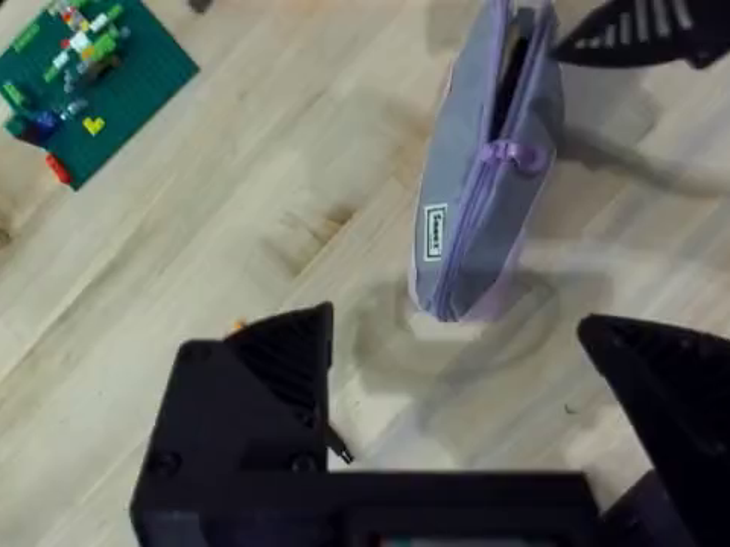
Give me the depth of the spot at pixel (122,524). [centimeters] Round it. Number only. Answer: 47
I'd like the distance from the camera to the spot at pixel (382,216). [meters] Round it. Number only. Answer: 0.45
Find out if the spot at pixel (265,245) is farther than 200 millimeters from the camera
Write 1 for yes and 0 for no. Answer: 1
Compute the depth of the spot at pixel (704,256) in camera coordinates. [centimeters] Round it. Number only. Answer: 41
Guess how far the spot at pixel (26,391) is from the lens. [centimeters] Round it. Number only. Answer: 49
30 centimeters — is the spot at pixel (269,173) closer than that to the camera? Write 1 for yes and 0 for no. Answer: 0
